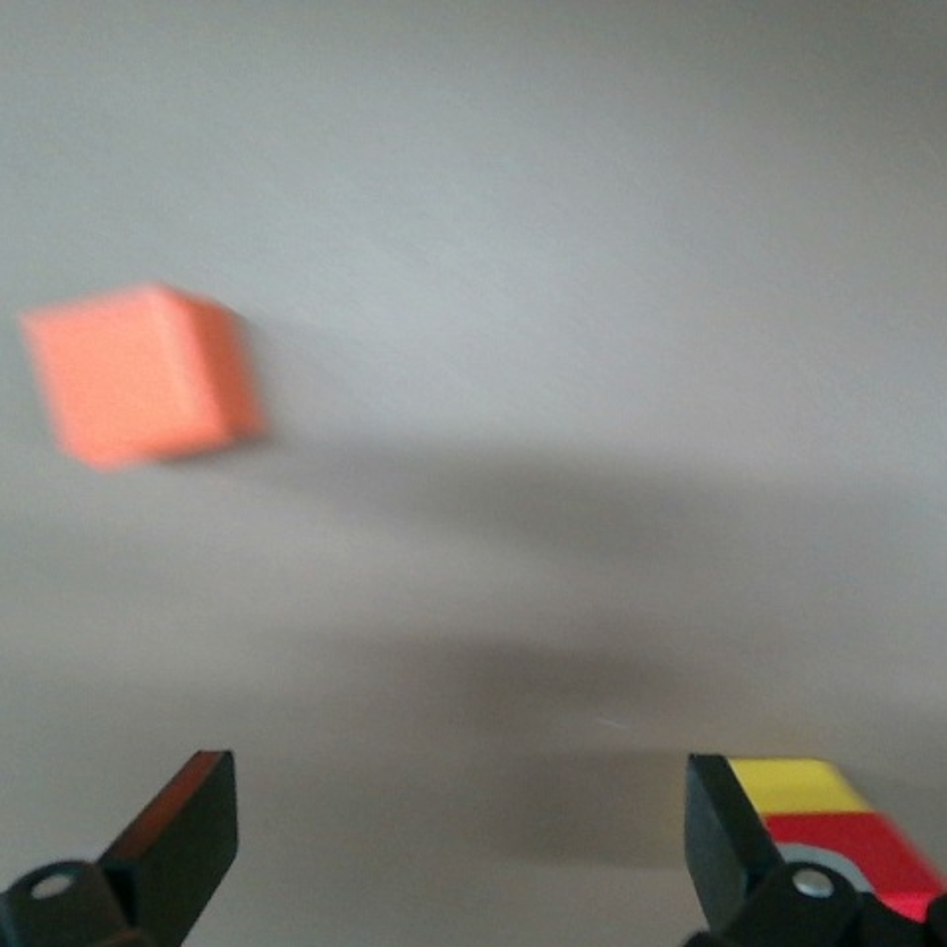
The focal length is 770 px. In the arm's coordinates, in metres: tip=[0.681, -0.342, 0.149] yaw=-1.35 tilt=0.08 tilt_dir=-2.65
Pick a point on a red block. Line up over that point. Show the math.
Red block: at (906, 882)
Spot straight below the gripper: (477, 569)
Error right in the image ≈ 0.142 m
Error up in the image ≈ -0.088 m
Image right, in the arm's axes = (cos(yaw), sin(yaw)) = (cos(-1.35), sin(-1.35)) = (0.219, -0.976)
Image up, in the arm's axes = (-sin(yaw), cos(yaw)) = (0.976, 0.219)
Move = error right × image right + error up × image up = 0.142 × (0.219, -0.976) + (-0.088) × (0.976, 0.219) = (-0.055, -0.158) m
Target = tip + move = (0.681, -0.342) + (-0.055, -0.158) = (0.626, -0.500) m
Distance to move = √((-0.055)² + (-0.158)²) = 0.167 m
Already lined up (within 0.02 m)? 0.167 ≥ 0.02, so no
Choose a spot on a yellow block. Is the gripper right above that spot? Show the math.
Yellow block: at (778, 788)
Spot straight below the gripper: (477, 569)
Error right in the image ≈ 0.121 m
Error up in the image ≈ -0.090 m
Image right, in the arm's axes = (cos(yaw), sin(yaw)) = (cos(-1.35), sin(-1.35)) = (0.219, -0.976)
Image up, in the arm's axes = (-sin(yaw), cos(yaw)) = (0.976, 0.219)
Move = error right × image right + error up × image up = 0.121 × (0.219, -0.976) + (-0.090) × (0.976, 0.219) = (-0.061, -0.138) m
Target = tip + move = (0.681, -0.342) + (-0.061, -0.138) = (0.620, -0.480) m
Distance to move = √((-0.061)² + (-0.138)²) = 0.151 m
Lined up (within 0.02 m)? 0.151 ≥ 0.02, so no
